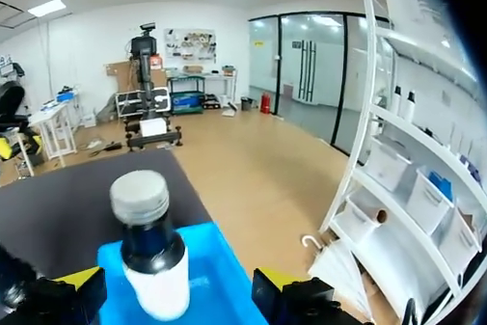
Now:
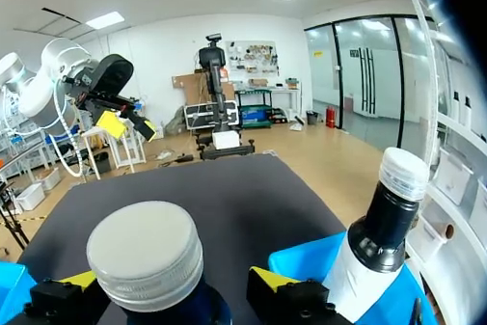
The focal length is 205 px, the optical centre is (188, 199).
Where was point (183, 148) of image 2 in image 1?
[113, 135]
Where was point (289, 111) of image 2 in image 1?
[223, 97]
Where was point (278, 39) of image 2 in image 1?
[218, 28]
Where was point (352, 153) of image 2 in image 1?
[283, 138]
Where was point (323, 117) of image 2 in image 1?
[258, 103]
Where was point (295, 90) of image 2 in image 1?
[231, 77]
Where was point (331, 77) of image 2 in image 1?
[269, 66]
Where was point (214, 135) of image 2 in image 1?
[141, 123]
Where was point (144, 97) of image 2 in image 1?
[77, 86]
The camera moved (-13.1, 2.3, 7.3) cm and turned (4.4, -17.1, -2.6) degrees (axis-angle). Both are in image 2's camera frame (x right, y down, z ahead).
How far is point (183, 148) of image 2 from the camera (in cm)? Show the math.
In image 1: (113, 135)
Lens distortion: too large to triangulate
Estimated depth ~ 306.4 cm
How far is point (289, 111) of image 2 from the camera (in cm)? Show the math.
In image 1: (223, 97)
Lens distortion: too large to triangulate
Estimated depth ~ 369.6 cm
